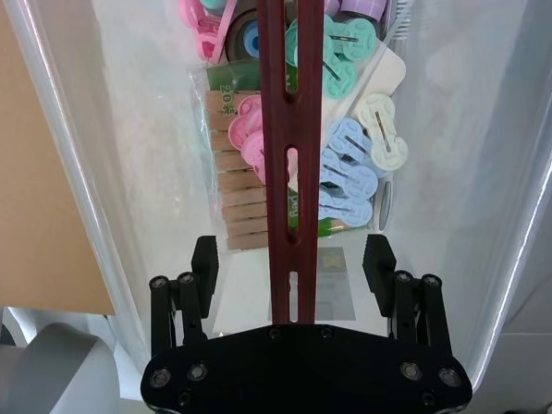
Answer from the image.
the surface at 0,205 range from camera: 40.0 cm
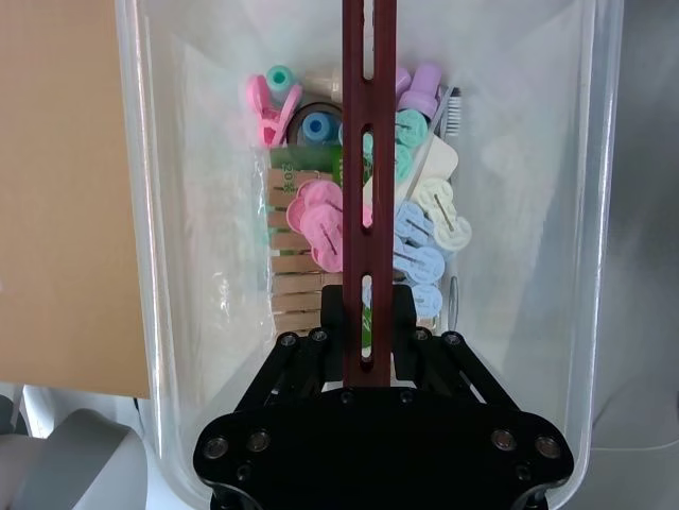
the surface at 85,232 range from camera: 42.2 cm
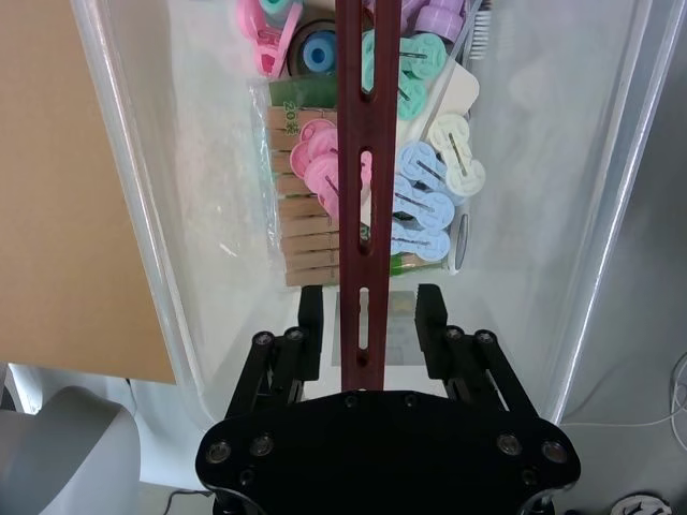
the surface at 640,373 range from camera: 107.5 cm
